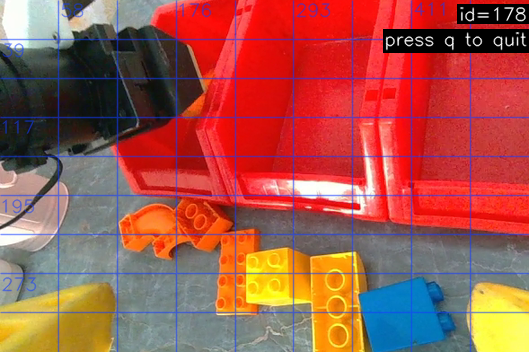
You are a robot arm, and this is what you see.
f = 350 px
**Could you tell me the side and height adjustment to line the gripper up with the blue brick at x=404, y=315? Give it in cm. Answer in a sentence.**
To line the gripper up with the blue brick at x=404, y=315, it should move 6.0 cm right and 8.0 cm down.

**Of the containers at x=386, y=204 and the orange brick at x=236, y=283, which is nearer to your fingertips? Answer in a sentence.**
Measured against the containers at x=386, y=204 and the orange brick at x=236, y=283, the gripper tips sit closer to the containers.

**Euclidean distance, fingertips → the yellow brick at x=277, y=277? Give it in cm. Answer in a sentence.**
The yellow brick at x=277, y=277 lies roughly 13.2 cm from the fingertips.

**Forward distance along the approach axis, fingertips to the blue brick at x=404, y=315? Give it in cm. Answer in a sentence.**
The gripper's remaining advance to be level with the blue brick at x=404, y=315 is 6.5 cm.

